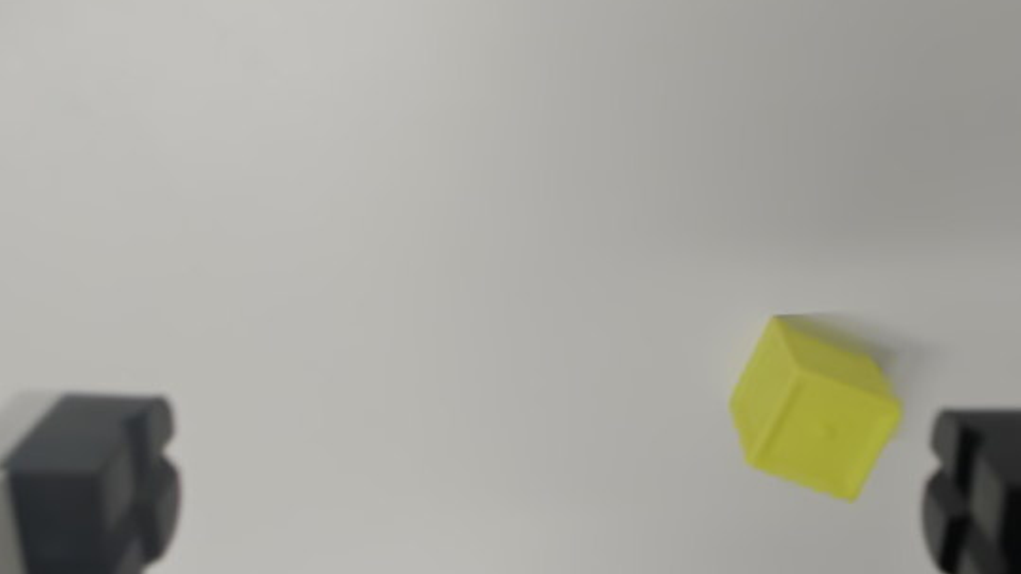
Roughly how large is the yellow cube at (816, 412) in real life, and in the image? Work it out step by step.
True span ~ 7.1 cm
Opposite edges: (742, 379), (883, 443)
Span in pixels = sqrt((883 - 742)**2 + (443 - 379)**2) = 155 px
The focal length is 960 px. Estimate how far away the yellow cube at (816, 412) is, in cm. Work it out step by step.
Depth = focal length * true span / span in pixels = 960 * 7.1 / 155 = 44.0 cm
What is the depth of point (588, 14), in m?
0.439
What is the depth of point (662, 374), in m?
0.489
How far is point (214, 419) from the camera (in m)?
0.498
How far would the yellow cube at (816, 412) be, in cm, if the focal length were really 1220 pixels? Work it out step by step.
Depth = focal length * true span / span in pixels = 1220 * 7.1 / 155 = 55.9 cm
